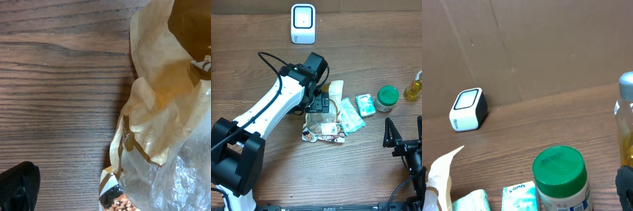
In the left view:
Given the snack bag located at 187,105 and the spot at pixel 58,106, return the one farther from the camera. The spot at pixel 58,106.
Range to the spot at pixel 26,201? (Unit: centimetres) 9.2 cm.
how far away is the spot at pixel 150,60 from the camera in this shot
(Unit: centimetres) 11.2 cm.
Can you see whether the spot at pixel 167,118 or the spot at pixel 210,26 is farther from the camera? The spot at pixel 167,118.
